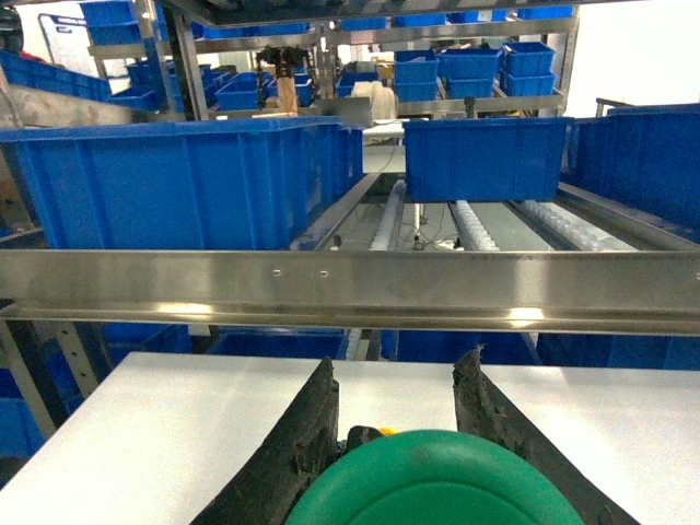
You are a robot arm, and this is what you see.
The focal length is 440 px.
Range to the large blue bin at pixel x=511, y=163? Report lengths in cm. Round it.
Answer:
90 centimeters from the camera.
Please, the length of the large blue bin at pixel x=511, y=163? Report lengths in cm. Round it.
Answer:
Maybe 31 centimeters.
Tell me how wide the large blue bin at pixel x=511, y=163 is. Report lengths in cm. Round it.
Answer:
roughly 17 centimeters
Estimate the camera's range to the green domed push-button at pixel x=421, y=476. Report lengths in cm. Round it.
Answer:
Depth: 6 centimeters.
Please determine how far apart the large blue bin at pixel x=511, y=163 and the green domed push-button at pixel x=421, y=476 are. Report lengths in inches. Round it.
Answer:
About 37 inches.
